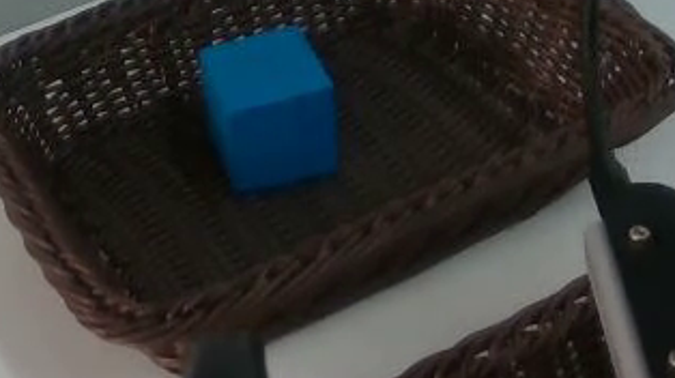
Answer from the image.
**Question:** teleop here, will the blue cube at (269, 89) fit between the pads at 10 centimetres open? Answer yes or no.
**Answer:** yes

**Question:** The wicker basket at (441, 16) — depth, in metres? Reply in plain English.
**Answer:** The wicker basket at (441, 16) has a depth from the camera of 0.682 metres.

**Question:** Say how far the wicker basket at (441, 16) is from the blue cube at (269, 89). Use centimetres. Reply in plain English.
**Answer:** distance from the wicker basket at (441, 16) to the blue cube at (269, 89) is roughly 14.9 centimetres

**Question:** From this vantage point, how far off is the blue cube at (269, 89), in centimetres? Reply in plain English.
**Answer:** From the lens, the blue cube at (269, 89) is about 57.4 centimetres away.

